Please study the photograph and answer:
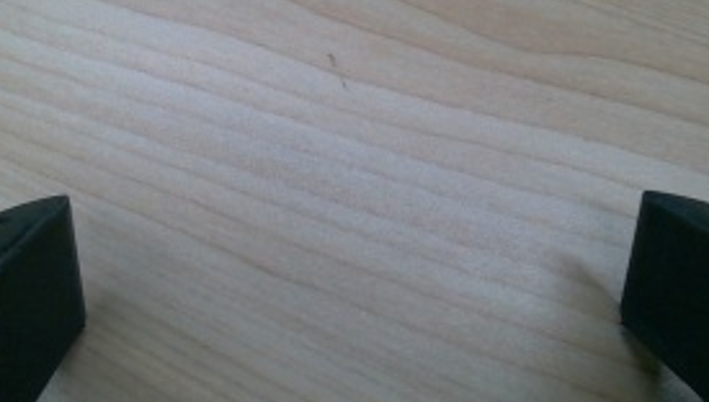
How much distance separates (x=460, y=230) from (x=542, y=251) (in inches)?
0.70

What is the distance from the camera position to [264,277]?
11.9cm

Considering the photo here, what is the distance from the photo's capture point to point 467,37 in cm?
14.2

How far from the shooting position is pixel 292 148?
0.424 feet

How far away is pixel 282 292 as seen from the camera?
0.12 meters

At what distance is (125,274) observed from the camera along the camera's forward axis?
11.8 cm

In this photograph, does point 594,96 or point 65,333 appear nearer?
point 65,333

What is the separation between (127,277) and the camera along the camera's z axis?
0.12 meters

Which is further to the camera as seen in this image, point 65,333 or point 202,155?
point 202,155

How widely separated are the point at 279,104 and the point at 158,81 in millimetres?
31

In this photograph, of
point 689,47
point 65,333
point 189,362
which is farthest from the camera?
point 689,47

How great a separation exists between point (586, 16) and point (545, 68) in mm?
20

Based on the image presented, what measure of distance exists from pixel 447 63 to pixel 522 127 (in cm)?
2.4

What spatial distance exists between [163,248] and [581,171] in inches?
3.74

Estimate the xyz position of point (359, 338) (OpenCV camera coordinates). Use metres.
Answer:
(0.001, 0.028, 0.117)

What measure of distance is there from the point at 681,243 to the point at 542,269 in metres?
0.04

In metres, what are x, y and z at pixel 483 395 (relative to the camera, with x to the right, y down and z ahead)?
(0.025, 0.038, 0.115)

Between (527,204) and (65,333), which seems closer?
(65,333)

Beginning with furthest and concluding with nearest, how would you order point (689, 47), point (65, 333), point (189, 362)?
point (689, 47)
point (189, 362)
point (65, 333)

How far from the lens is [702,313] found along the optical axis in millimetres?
81

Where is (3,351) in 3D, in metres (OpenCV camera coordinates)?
(-0.044, 0.019, 0.067)

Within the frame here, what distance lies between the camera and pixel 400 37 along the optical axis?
0.461 feet

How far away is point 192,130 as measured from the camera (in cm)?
12.9
